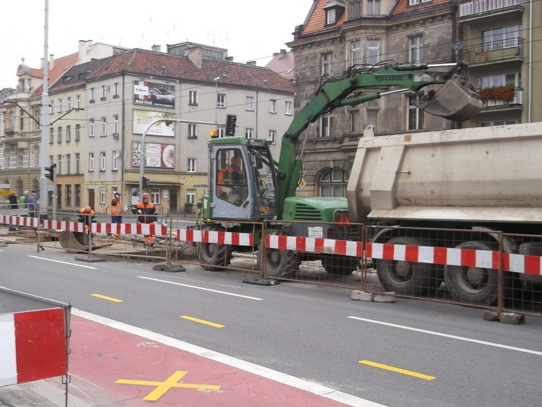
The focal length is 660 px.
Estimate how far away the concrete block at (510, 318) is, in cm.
966.4
